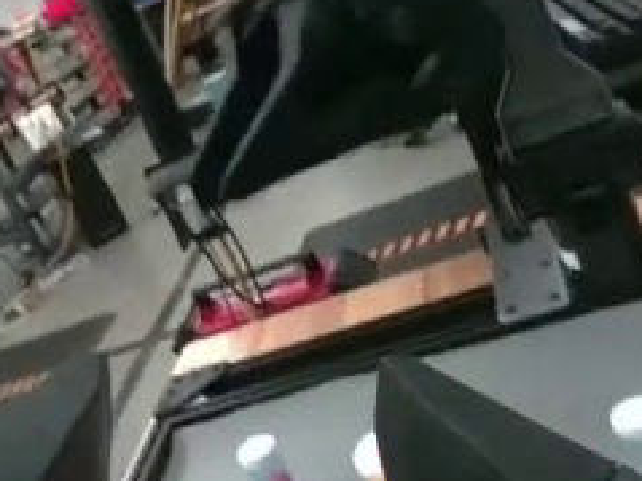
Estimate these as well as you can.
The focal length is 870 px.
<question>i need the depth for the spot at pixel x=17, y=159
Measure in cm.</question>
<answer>448.7 centimeters</answer>
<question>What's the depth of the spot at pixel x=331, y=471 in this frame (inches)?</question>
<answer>23.7 inches</answer>
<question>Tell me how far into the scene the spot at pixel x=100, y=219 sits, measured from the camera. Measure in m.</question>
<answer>4.511 meters</answer>
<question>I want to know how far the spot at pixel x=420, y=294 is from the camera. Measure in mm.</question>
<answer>779 millimeters</answer>
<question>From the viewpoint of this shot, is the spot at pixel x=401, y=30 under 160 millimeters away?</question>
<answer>no</answer>
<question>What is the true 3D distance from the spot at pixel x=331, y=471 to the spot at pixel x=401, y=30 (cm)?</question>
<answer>37.4 centimeters</answer>
